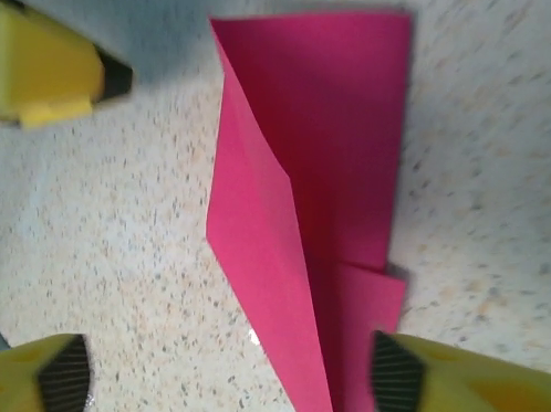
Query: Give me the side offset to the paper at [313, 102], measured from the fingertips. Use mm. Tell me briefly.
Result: Laterally, the paper at [313, 102] lies away from the gripper tips by 34 millimeters right.
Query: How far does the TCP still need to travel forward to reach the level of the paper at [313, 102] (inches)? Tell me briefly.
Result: The approach-axis offset between the TCP and the paper at [313, 102] is 4.2 inches.
